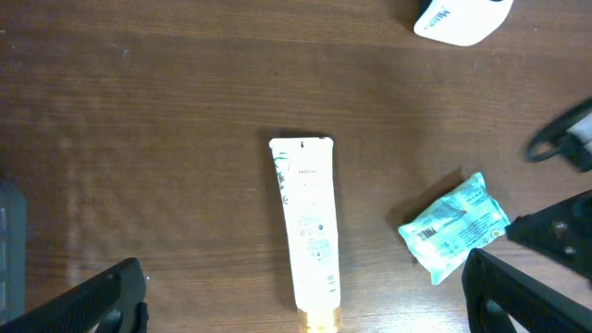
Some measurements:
**Question:** Keeping the tube at pixel (302, 154) where it is, which way must the package at pixel (463, 221) be moved to reach it, right or left?
**Answer:** left

**Question:** On the screen, to get to the package at pixel (463, 221), which vertical direction does the tube at pixel (302, 154) need to take?
**Answer:** down

